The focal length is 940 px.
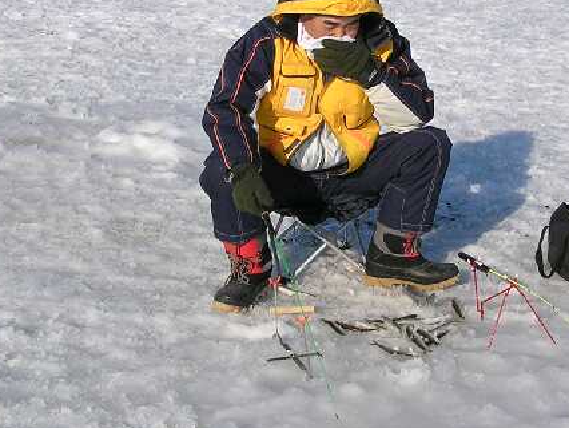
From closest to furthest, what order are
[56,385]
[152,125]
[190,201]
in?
1. [56,385]
2. [190,201]
3. [152,125]

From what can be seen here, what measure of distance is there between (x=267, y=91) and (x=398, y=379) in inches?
41.1

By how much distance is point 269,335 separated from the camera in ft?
10.0

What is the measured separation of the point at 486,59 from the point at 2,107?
10.9ft

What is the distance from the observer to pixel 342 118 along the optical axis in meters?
3.24

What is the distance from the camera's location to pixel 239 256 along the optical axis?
3.22m

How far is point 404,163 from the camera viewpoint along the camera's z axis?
3.24 m

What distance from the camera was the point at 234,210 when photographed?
3.14 meters

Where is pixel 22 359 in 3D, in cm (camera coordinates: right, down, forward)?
(-76, 42, 287)

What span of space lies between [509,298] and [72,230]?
170cm

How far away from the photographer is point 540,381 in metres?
2.79

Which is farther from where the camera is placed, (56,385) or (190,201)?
(190,201)

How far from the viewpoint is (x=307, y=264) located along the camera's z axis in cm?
342

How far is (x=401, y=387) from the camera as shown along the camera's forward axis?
9.08 feet

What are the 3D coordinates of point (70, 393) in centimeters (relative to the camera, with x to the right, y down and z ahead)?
(-59, 49, 270)

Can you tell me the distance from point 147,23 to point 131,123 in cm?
272

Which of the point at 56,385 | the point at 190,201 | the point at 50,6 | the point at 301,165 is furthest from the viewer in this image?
the point at 50,6

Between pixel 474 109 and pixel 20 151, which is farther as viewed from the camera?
pixel 474 109

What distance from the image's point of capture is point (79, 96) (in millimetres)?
5480

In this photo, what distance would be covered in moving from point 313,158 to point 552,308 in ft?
3.21

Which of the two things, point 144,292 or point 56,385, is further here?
point 144,292

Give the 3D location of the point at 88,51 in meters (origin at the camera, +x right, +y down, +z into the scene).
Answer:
(-1.33, -1.11, 6.51)

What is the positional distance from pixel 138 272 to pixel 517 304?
1363 mm
